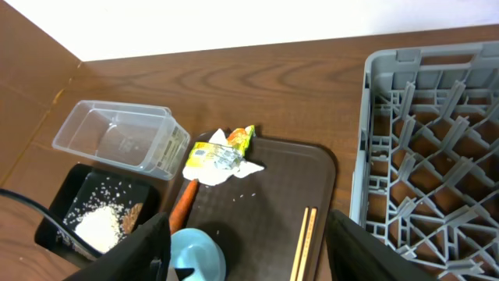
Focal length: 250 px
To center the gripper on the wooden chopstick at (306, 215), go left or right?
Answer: right
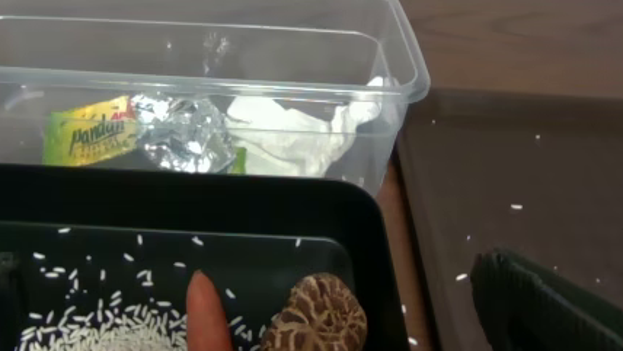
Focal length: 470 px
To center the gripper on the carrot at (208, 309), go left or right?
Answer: left
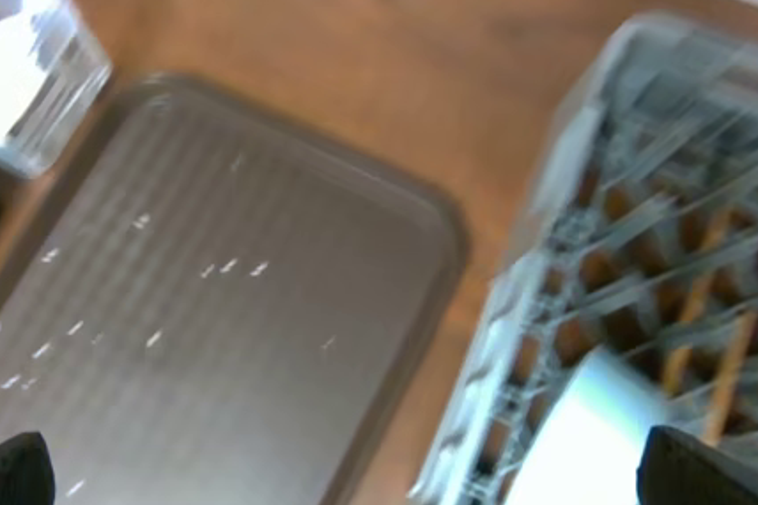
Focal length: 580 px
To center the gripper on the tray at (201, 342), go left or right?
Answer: left
